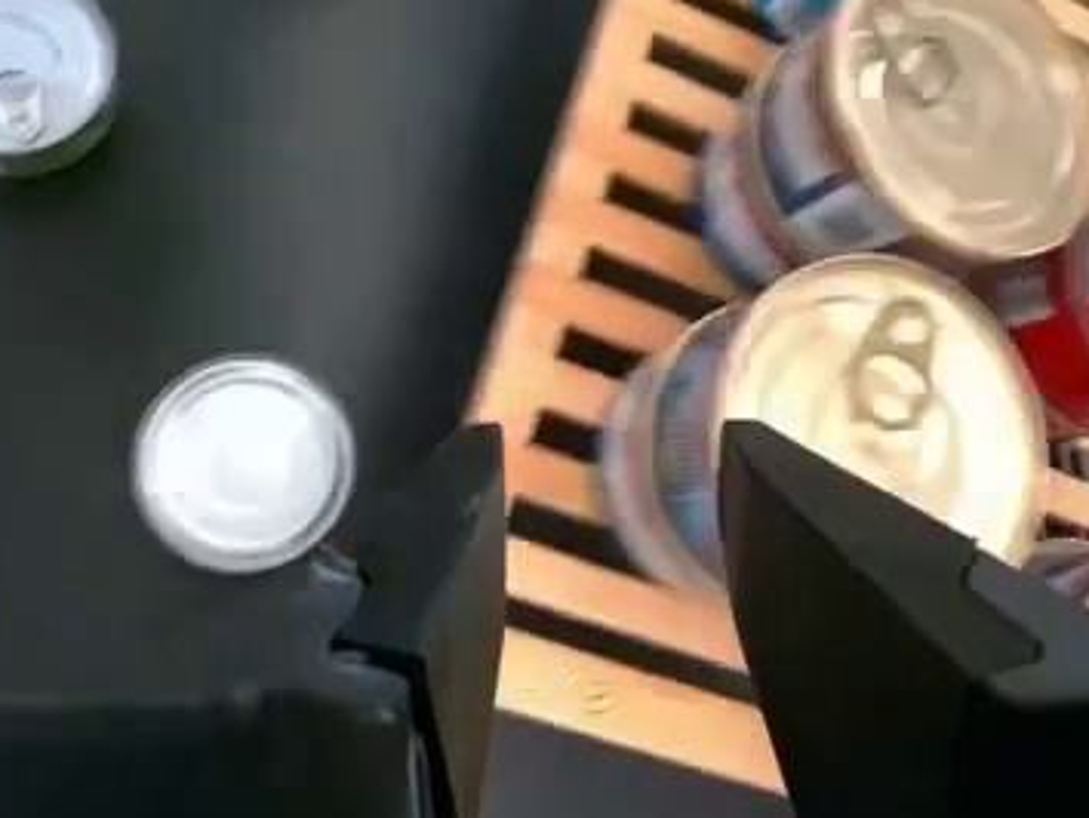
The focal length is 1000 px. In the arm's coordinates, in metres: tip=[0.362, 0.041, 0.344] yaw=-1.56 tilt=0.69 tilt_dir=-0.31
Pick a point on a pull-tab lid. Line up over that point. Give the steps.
Pull-tab lid: pixel (869, 358)
Going straight down, the gripper lands at: (323, 569)
Error right in the image ≈ 0.101 m
Error up in the image ≈ 0.042 m
Image right, in the arm's axes = (cos(yaw), sin(yaw)) = (cos(-1.56), sin(-1.56)) = (0.011, -1.000)
Image up, in the arm's axes = (-sin(yaw), cos(yaw)) = (1.000, 0.011)
Move = error right × image right + error up × image up = 0.101 × (0.011, -1.000) + 0.042 × (1.000, 0.011) = (0.043, -0.101) m
Goal = tip + move = (0.362, 0.041) + (0.043, -0.101) = (0.405, -0.060) m
Length of the move = √(0.043² + (-0.101)²) = 0.110 m
Lined up before moving (within 0.02 m)? 0.110 ≥ 0.02, so no
